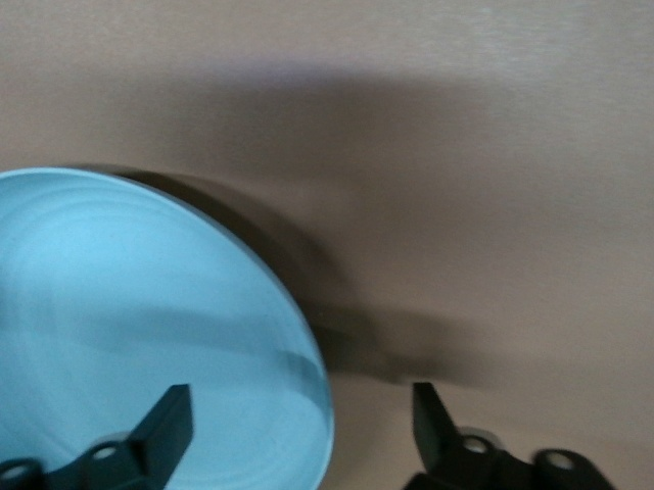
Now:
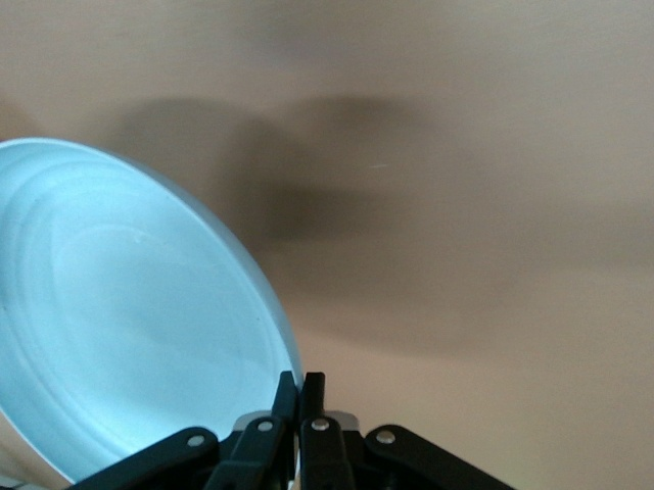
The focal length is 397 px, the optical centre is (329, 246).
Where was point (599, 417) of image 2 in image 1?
out of view
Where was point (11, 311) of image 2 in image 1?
out of view
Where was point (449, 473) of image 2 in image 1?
on the gripper
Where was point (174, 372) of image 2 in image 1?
out of view
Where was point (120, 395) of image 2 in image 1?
out of view
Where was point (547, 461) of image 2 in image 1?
out of view
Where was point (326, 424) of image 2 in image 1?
on the gripper
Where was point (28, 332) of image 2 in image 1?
out of view
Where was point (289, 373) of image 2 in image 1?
on the gripper
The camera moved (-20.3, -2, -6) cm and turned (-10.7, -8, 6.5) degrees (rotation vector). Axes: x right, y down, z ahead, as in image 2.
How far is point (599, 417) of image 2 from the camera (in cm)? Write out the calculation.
In image 1: out of view, so can't triangulate
Depth by eye ~ 31.7 cm
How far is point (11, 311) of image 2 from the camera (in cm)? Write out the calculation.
In image 1: out of view, so can't triangulate
Depth by eye ~ 21.1 cm
